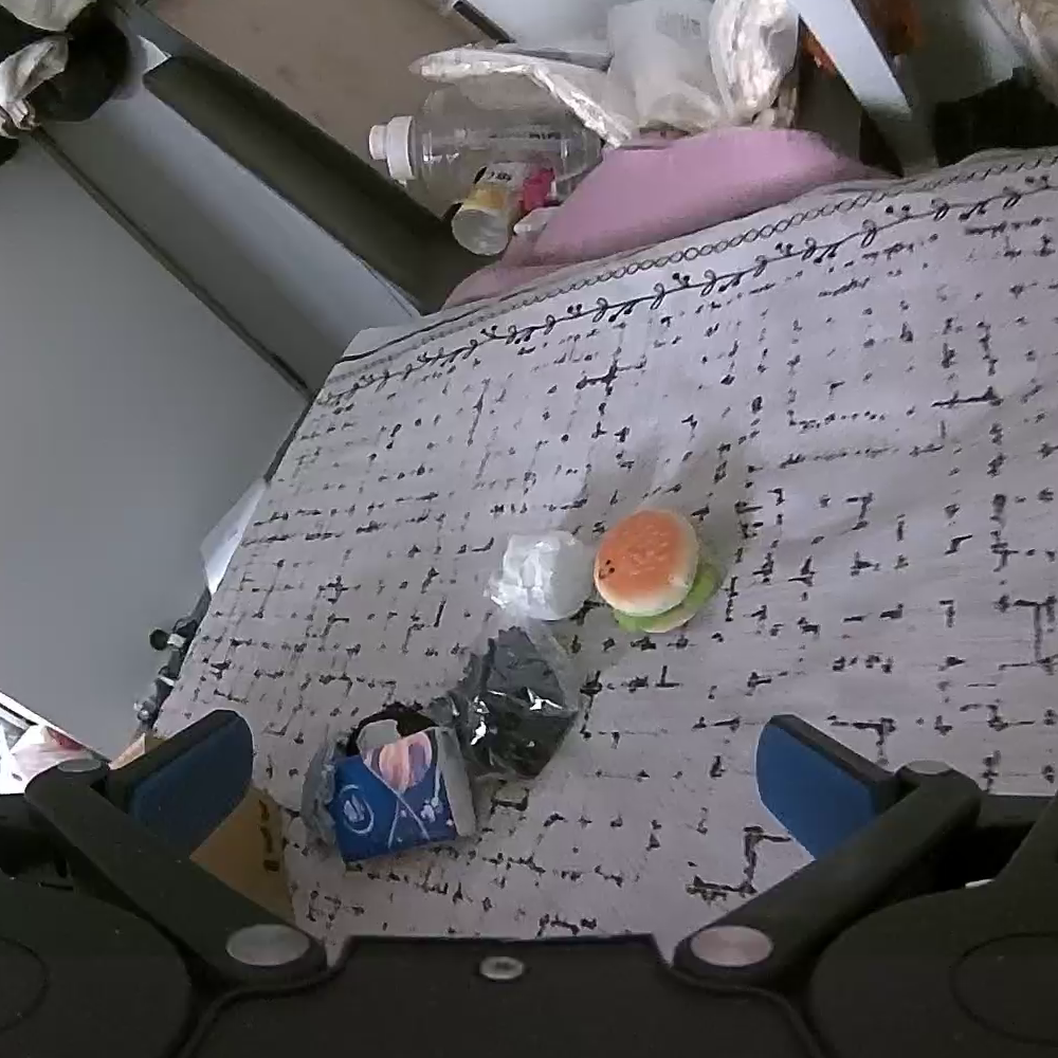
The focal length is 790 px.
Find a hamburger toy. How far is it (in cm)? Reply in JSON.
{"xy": [658, 578], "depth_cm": 32.5}
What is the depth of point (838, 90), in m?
0.56
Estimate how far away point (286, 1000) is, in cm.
5.0
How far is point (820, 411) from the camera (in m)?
0.35
